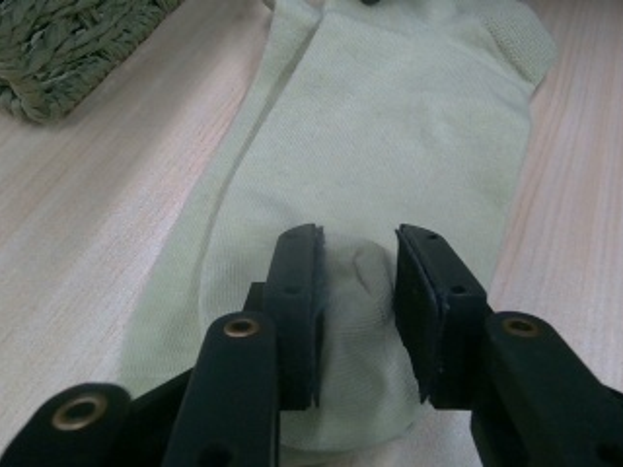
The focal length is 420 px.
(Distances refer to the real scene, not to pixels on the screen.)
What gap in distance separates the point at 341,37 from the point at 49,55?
3.56 inches

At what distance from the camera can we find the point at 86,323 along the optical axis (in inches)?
4.03

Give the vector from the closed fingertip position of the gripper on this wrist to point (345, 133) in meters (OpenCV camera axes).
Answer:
(-0.001, -0.037, 0.011)

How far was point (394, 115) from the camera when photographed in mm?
134

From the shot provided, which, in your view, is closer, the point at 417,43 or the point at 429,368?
the point at 429,368

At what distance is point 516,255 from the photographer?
12.8 centimetres

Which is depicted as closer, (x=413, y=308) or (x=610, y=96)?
(x=413, y=308)

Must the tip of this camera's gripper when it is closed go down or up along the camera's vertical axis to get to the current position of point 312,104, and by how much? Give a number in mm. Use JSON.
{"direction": "up", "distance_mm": 47}

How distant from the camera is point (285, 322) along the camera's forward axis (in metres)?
0.071

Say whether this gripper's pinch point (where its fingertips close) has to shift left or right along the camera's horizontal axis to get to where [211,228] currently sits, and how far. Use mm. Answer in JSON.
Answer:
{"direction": "left", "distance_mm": 35}

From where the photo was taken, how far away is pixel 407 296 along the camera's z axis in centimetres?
8.6

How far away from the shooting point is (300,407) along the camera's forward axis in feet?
0.231

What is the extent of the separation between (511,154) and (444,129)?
26 millimetres

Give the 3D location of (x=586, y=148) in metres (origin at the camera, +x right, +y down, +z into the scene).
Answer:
(0.103, -0.032, 0.154)

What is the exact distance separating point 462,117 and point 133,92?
0.356 ft

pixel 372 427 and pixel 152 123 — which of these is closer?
pixel 372 427

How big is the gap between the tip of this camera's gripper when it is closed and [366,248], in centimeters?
1.4

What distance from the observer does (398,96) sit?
14.1 centimetres

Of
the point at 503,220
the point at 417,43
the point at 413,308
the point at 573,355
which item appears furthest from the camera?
the point at 417,43

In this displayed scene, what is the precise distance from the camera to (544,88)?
6.55 inches

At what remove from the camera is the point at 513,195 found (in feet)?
0.452

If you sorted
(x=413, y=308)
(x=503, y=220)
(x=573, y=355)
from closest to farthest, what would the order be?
(x=573, y=355)
(x=413, y=308)
(x=503, y=220)

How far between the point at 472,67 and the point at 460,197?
0.227 feet

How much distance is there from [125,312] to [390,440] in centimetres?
6.9

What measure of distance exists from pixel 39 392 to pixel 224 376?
0.206ft

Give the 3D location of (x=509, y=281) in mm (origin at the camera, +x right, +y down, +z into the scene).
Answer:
(58, 14, 124)

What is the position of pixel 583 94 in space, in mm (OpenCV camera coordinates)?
(110, -57, 168)
